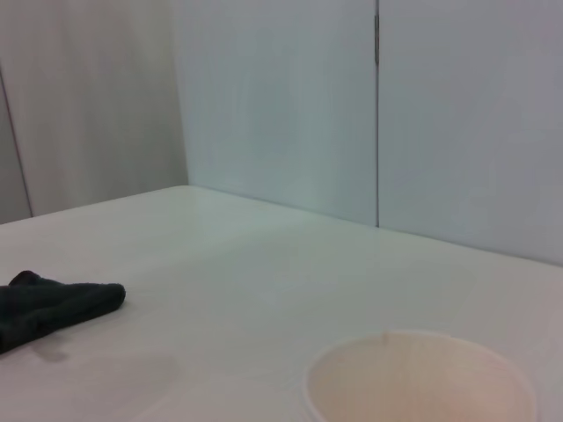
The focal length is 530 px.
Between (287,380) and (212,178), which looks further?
(212,178)

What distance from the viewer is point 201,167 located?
32.43 inches

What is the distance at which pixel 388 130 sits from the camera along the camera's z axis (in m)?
0.554

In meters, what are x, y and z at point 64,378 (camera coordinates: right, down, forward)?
(-0.142, 0.106, 0.345)

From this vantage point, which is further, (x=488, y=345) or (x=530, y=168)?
(x=530, y=168)

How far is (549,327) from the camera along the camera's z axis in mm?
367

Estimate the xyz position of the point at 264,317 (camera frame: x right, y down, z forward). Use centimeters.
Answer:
(-1.8, 8.1, 40.9)

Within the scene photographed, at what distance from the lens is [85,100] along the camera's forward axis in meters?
1.373

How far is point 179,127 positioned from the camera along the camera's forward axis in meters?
1.113

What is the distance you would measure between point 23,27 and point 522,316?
5.283ft

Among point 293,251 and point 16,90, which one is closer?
point 293,251

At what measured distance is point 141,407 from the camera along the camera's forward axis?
31.0 centimetres

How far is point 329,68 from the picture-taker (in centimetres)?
59.3

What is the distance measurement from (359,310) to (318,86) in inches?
11.80

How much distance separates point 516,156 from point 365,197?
0.580ft

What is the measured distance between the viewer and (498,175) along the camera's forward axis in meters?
0.480

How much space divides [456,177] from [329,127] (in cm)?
16.7
